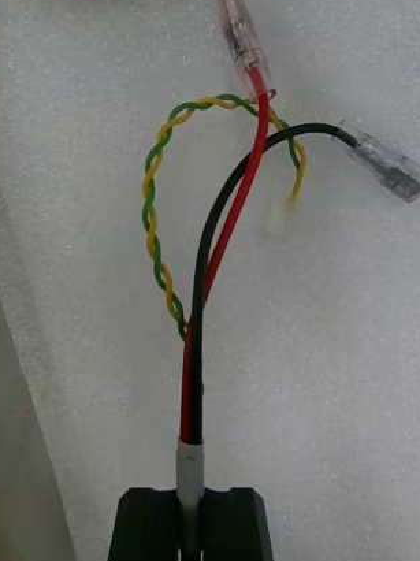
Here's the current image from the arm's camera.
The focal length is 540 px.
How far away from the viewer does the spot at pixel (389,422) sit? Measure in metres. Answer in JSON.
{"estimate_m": 0.132}

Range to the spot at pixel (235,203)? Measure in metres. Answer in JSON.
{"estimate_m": 0.114}

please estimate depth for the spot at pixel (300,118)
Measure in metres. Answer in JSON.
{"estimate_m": 0.113}

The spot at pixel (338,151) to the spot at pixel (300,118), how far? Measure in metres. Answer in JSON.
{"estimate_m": 0.011}

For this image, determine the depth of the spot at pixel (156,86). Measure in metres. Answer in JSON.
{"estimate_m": 0.113}

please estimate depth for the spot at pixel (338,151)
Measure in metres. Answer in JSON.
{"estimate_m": 0.114}

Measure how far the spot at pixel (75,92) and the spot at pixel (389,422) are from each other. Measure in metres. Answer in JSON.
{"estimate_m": 0.105}

